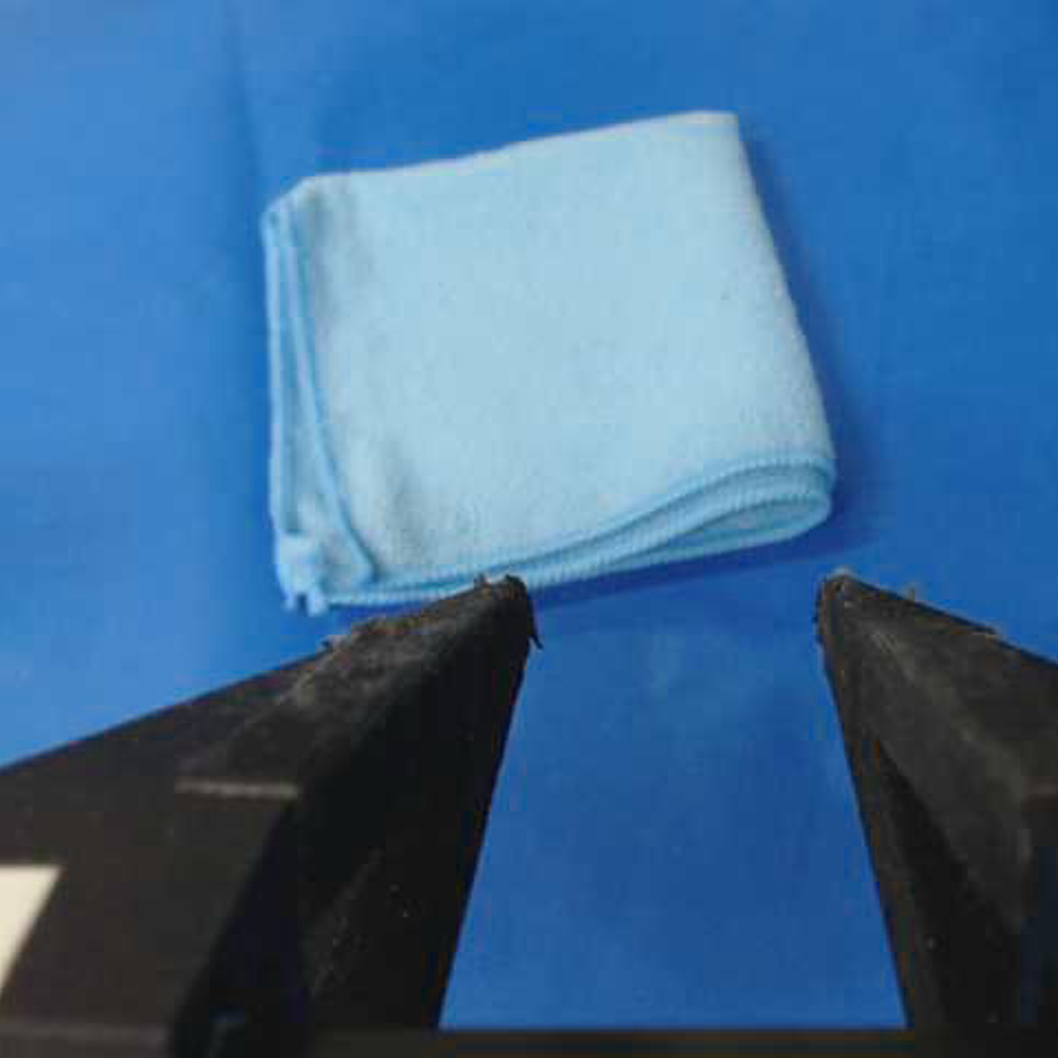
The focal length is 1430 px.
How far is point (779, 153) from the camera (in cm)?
44.7
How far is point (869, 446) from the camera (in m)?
0.385
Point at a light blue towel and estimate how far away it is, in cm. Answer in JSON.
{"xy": [543, 380], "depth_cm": 38.9}
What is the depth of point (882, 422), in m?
0.389
